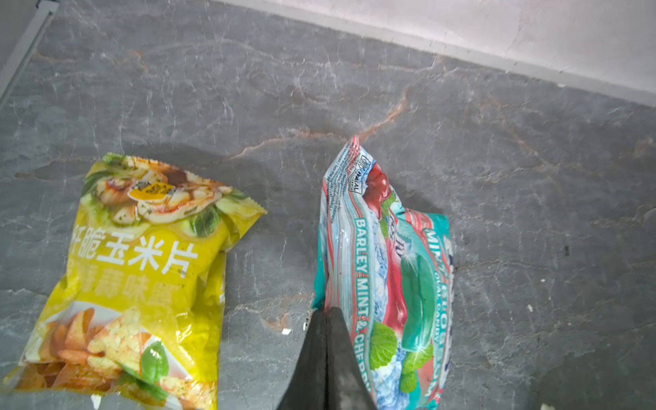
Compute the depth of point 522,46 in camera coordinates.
I'd estimate 10.0 in.
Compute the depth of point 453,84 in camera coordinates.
I'd estimate 9.4 in.
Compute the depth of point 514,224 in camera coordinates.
I'd estimate 8.2 in.
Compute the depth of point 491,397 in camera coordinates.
I'd estimate 7.0 in.
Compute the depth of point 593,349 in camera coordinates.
I'd estimate 7.5 in.
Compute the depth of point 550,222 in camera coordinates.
I'd estimate 8.4 in.
